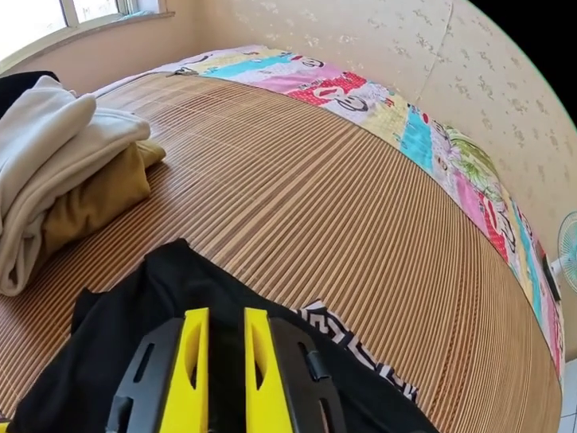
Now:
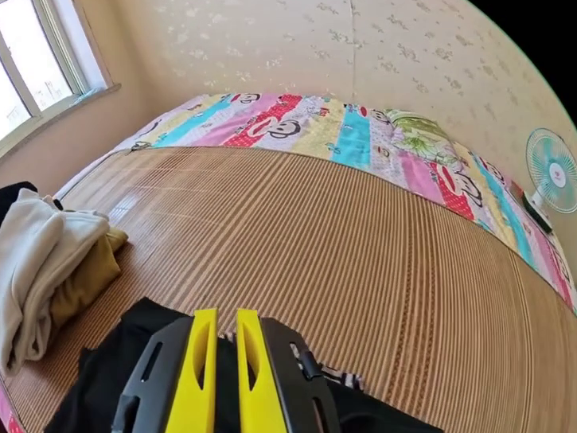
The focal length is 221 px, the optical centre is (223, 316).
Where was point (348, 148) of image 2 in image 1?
[413, 146]
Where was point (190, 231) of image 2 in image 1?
[250, 168]
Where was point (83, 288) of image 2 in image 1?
[95, 205]
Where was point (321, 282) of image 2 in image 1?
[394, 276]
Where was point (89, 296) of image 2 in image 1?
[101, 217]
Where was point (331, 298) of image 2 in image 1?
[401, 295]
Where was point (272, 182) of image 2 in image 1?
[344, 149]
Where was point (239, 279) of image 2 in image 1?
[310, 243]
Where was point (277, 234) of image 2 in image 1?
[352, 205]
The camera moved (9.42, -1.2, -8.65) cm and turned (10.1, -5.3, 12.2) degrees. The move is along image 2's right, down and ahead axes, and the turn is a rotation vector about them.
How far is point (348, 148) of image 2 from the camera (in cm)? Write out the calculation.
Same point in image 1: (413, 146)
Lens distortion: too large to triangulate
Depth by eye ≈ 52.3 cm
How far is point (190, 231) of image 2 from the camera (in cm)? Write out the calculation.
Same point in image 1: (250, 168)
Lens distortion: too large to triangulate
Depth by eye ≈ 42.7 cm
